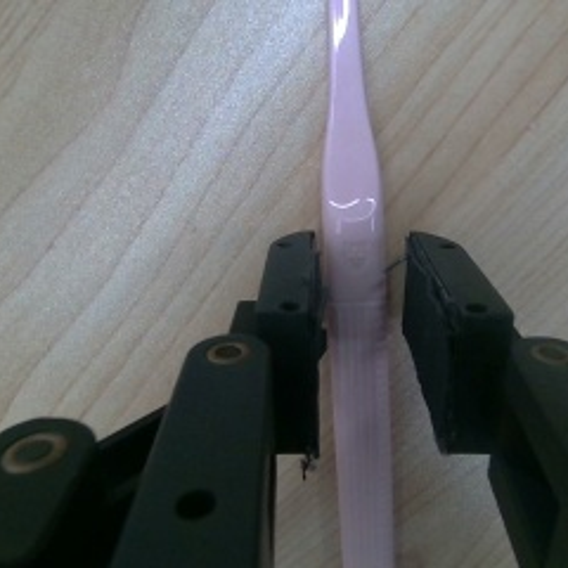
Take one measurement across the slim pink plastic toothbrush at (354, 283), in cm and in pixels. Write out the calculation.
True size ≈ 1.1 cm
Endpoints: (327, 284), (384, 283)
Apparent size = √((384 - 327)² + (284 - 283)²) = 57 px
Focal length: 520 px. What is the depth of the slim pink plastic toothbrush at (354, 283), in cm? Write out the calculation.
Distance = focal length · true size / apparent size = 520 · 1.1 / 57 = 10.0 cm
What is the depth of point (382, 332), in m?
0.10
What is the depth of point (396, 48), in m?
0.10
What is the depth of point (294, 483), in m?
0.12
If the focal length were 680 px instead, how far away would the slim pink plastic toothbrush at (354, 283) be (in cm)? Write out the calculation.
Distance = focal length · true size / apparent size = 680 · 1.1 / 57 = 13.1 cm
